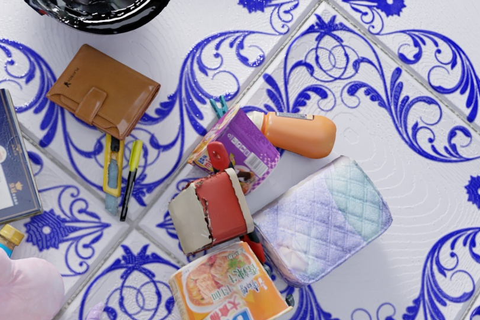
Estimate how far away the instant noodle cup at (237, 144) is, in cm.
78.6
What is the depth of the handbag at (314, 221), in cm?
80.6
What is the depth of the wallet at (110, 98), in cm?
78.5
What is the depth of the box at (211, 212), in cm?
72.3
